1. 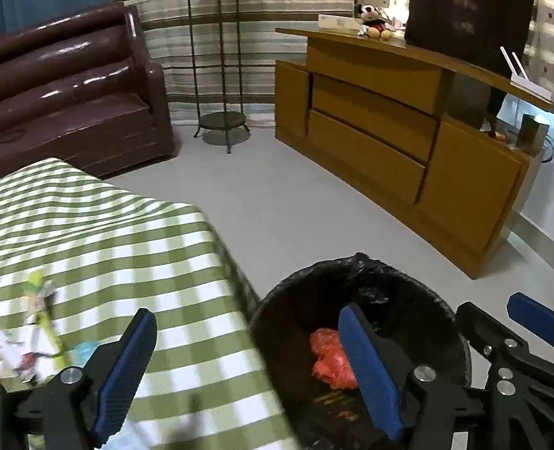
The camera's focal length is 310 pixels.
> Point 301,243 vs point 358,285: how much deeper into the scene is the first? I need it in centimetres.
77.2
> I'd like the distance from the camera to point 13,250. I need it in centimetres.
22.3
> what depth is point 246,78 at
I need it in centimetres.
172.7
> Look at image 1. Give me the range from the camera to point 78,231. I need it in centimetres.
25.9
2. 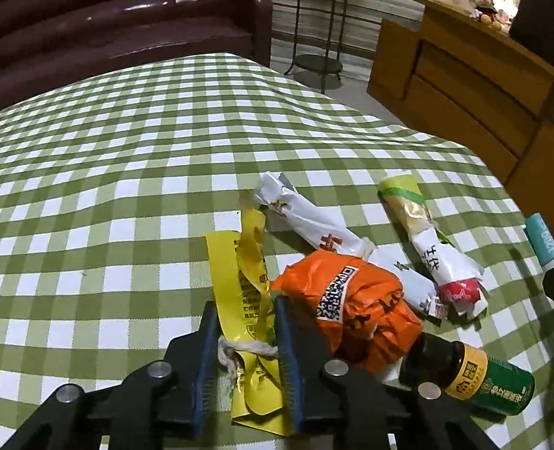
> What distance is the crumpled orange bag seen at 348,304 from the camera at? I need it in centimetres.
10.4
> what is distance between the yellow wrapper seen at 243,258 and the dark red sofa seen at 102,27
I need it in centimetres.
180.7
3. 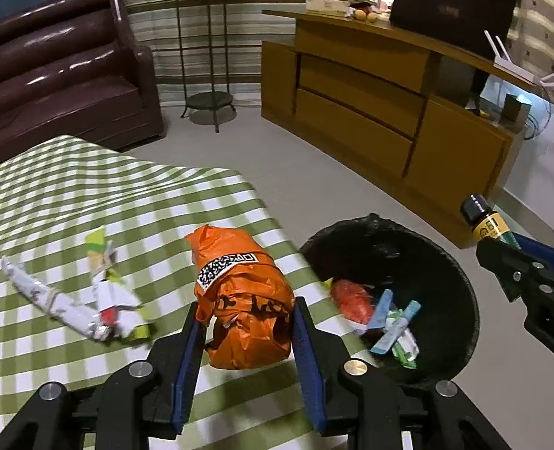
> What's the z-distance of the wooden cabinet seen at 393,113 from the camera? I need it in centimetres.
105.6
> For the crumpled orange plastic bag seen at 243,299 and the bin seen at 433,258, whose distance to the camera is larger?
bin
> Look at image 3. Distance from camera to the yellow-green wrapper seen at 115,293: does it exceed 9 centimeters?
yes
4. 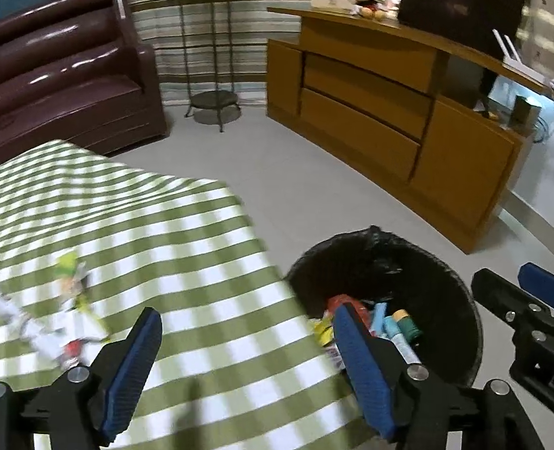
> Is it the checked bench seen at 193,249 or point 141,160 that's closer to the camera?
checked bench seen at 193,249
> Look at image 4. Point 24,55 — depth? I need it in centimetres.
113.3
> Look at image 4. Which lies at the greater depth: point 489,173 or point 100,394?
point 489,173
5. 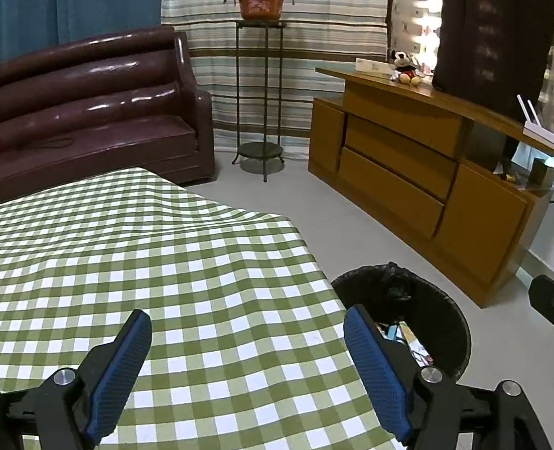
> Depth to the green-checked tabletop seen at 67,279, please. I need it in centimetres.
27.1
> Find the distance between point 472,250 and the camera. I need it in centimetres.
100.4
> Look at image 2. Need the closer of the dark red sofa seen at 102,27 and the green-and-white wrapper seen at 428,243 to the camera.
green-and-white wrapper
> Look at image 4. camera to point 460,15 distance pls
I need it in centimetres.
93.3
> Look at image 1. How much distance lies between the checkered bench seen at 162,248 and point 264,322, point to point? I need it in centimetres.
12.2
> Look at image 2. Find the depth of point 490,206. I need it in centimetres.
19.9
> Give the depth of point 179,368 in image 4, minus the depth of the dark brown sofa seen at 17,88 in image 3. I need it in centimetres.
-100.2
